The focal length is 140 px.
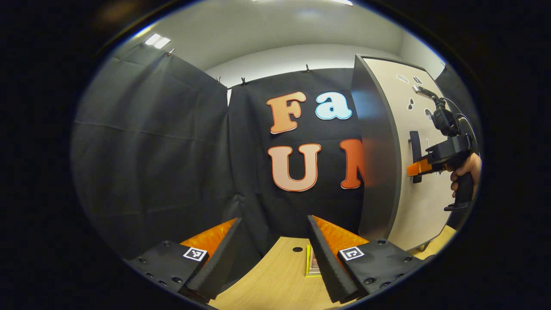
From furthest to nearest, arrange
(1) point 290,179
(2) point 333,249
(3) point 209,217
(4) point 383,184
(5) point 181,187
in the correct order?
1. (1) point 290,179
2. (3) point 209,217
3. (5) point 181,187
4. (4) point 383,184
5. (2) point 333,249

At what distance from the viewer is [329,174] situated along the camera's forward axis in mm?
718

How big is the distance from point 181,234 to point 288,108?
1020 millimetres

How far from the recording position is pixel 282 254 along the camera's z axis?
54.1 cm

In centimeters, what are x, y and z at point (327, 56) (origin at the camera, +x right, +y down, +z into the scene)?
(57.5, -122.3, 103.2)

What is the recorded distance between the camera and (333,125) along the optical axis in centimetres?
73.3

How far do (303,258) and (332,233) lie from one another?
63.2 centimetres

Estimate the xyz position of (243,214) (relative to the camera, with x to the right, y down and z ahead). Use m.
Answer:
(-0.206, 0.438, 0.814)

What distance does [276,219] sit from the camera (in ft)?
2.732

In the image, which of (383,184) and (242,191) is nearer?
(383,184)

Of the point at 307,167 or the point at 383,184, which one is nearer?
the point at 383,184

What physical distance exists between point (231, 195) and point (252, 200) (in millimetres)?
141

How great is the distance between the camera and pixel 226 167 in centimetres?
81.7

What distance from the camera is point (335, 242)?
82 mm

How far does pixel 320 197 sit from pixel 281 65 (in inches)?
59.92

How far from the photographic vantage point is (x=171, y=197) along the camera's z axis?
0.459 m

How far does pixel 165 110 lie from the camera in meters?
0.463

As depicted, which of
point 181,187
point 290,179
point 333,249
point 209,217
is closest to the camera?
point 333,249

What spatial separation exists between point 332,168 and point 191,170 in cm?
74.5

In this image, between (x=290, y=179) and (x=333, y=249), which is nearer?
(x=333, y=249)

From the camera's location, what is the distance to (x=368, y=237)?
0.366 meters

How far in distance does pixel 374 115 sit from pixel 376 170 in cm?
22.6

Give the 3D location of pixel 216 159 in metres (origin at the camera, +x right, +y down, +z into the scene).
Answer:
(-0.342, 0.024, 0.755)
